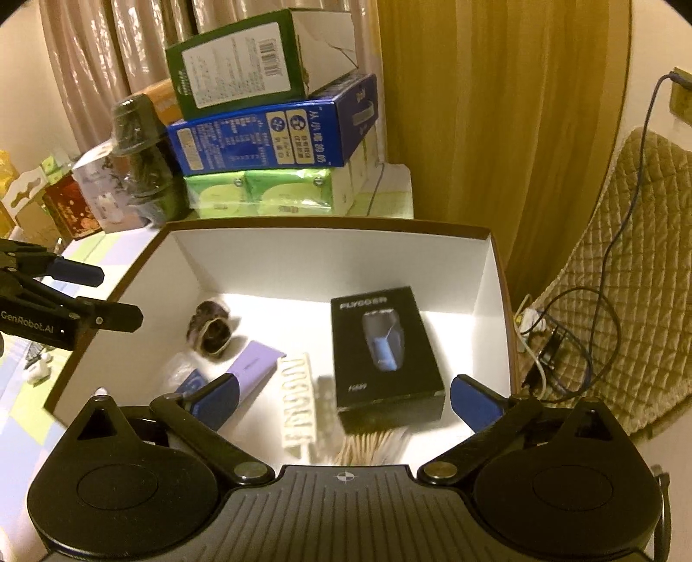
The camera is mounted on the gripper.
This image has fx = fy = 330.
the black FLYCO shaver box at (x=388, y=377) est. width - 7.7 cm
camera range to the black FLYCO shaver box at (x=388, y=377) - 23.1 cm
